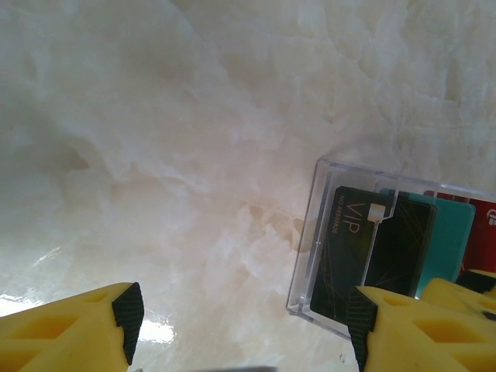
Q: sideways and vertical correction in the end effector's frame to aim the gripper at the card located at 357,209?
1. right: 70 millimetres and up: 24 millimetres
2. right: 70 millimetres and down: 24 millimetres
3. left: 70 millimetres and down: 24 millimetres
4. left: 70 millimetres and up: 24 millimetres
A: 2
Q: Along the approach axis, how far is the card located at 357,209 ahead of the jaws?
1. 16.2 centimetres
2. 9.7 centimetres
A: 2
